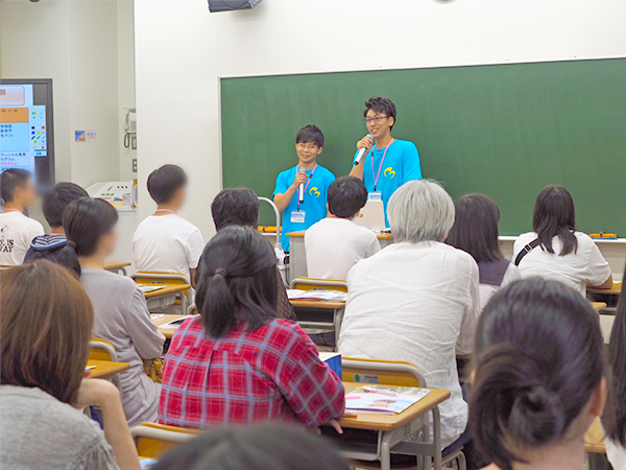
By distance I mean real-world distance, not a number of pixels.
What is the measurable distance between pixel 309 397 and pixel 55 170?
21.5ft

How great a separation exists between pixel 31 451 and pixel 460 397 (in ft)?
5.75

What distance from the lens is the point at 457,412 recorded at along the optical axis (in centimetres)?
238

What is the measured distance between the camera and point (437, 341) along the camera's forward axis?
2.39 m

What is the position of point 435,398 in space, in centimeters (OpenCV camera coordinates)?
(37, 49, 203)

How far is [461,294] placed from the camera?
2.43 meters

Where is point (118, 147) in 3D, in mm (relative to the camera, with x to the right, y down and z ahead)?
(-2338, -1047, 8172)

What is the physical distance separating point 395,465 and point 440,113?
13.3 feet

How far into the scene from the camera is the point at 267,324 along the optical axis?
179cm

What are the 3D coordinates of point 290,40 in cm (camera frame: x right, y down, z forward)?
(-21, -179, 627)

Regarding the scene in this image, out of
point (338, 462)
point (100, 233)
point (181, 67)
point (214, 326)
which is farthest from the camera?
point (181, 67)

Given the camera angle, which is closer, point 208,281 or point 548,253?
point 208,281

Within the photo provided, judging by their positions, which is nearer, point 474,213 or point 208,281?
point 208,281

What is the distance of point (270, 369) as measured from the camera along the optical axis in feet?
5.74

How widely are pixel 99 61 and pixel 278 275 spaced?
6882mm

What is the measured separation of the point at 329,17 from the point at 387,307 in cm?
429

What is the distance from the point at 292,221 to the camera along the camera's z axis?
6047 mm

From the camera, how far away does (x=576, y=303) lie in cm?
101

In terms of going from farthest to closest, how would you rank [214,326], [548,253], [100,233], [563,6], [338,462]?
[563,6] → [548,253] → [100,233] → [214,326] → [338,462]

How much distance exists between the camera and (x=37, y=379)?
1.24m

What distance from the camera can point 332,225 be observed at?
13.7ft

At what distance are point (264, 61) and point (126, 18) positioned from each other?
267 cm
